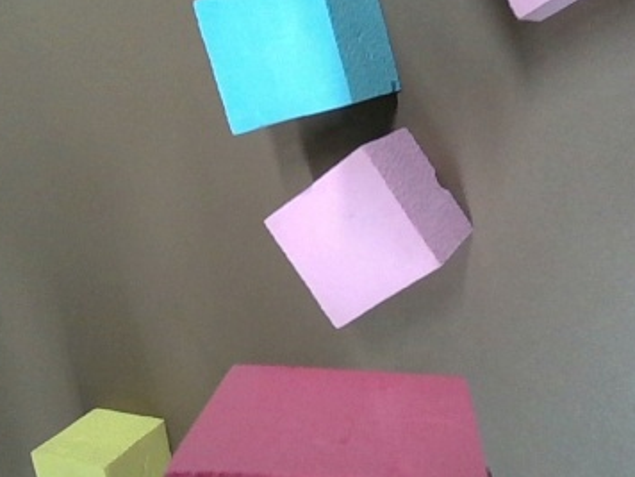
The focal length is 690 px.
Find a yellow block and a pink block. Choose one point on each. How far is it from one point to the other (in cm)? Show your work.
Yellow block: at (100, 467), depth ~ 40.9 cm
Pink block: at (375, 225), depth ~ 29.2 cm
Difference in the image plane ~ 21.4 cm
Depth difference = 40.9 - 29.2 = 11.7 cm
Distance = sqrt(difference in the image plane**2 + depth difference**2) = sqrt(21.4**2 + 11.7**2) = 24.4 cm
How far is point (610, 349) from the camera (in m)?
0.333
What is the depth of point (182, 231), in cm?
40.6
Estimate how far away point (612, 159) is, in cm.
30.6
